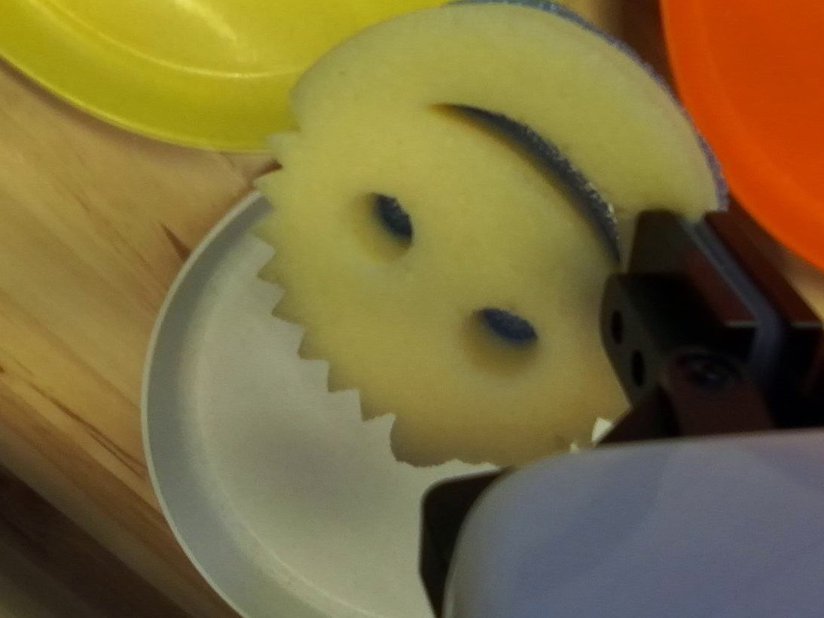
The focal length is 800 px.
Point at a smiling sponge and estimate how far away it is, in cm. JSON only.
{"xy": [479, 154], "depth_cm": 15.2}
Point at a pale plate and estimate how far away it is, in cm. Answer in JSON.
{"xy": [288, 494], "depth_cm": 34.2}
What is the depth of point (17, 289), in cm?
32.2
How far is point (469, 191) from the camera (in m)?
0.156
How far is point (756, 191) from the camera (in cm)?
26.1
